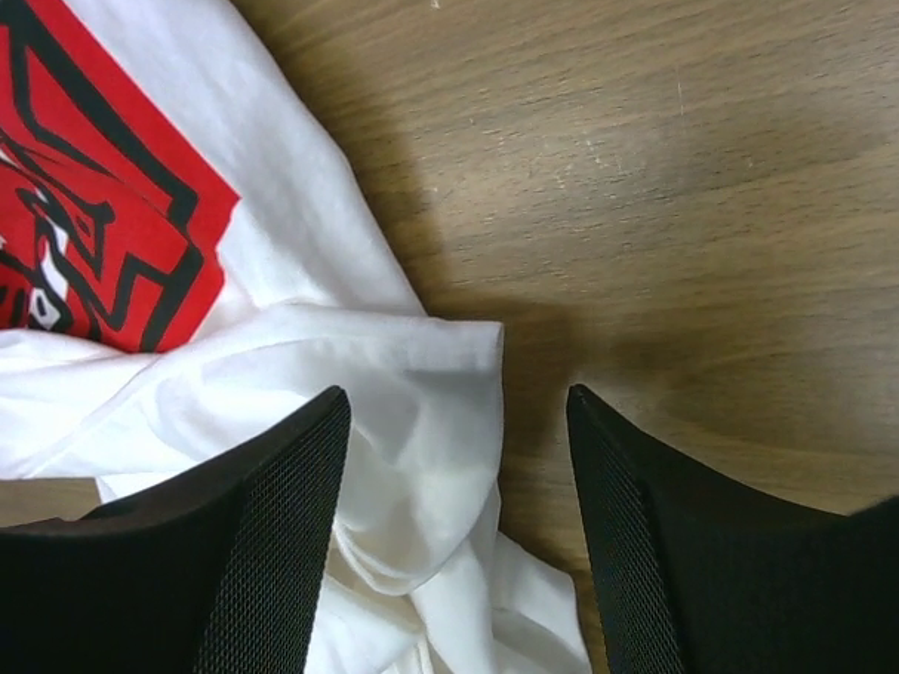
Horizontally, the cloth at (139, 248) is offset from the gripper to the left.
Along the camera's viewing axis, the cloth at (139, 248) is 21.1 cm out.
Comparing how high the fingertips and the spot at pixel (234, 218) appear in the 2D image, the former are lower.
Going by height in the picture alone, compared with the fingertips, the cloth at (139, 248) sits higher.
